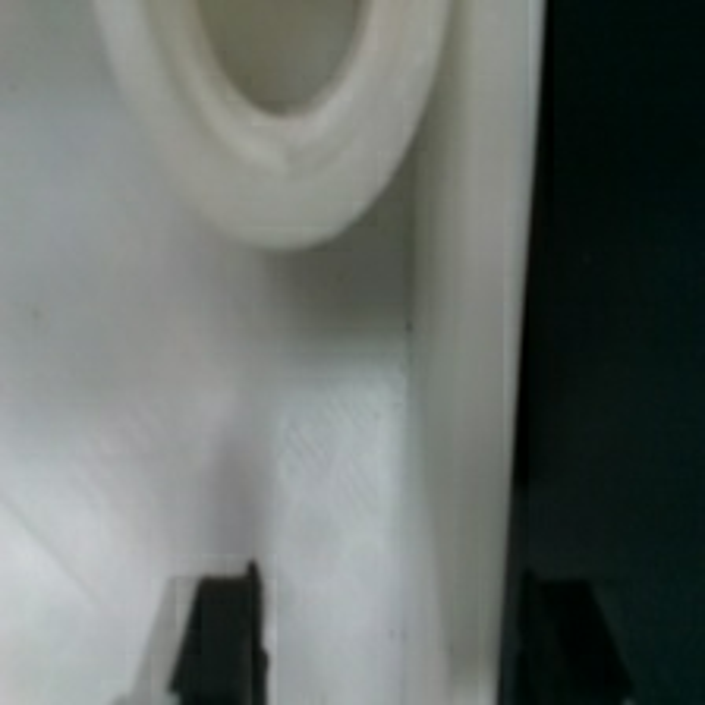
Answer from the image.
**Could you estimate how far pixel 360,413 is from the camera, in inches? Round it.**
Depth: 4 in.

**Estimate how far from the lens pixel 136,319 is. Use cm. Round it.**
Somewhere near 9 cm.

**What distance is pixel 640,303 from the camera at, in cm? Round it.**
It's 10 cm away.

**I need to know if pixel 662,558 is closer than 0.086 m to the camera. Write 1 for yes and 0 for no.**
0

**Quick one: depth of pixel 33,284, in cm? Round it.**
It's roughly 9 cm from the lens.

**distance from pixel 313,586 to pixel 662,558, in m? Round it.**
It's about 0.08 m.

